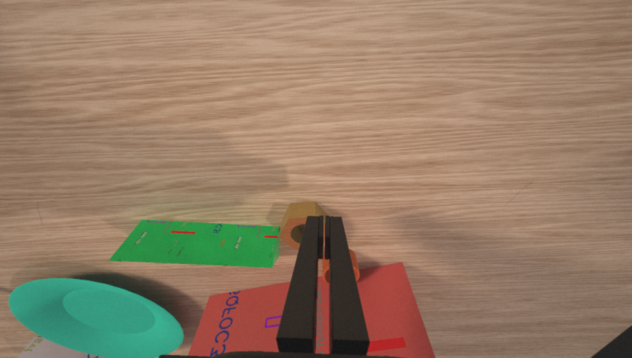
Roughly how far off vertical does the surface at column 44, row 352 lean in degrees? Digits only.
0
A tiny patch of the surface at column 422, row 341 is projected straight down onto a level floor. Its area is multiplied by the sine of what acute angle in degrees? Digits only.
0
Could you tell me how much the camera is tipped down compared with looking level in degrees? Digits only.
56
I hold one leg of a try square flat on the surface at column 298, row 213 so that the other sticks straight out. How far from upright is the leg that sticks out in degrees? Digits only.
90
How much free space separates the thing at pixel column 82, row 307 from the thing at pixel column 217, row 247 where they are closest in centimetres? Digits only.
4.5
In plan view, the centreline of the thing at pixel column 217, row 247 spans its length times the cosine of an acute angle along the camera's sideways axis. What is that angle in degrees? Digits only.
4
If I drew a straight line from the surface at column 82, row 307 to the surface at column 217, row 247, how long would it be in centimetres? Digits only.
20.2
